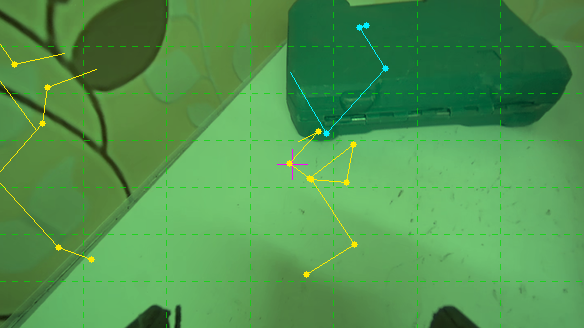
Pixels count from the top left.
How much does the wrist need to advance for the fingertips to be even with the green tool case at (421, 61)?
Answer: Still 0.19 m.
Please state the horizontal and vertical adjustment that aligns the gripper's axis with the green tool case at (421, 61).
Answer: 0.10 m to the right and 0.06 m up.
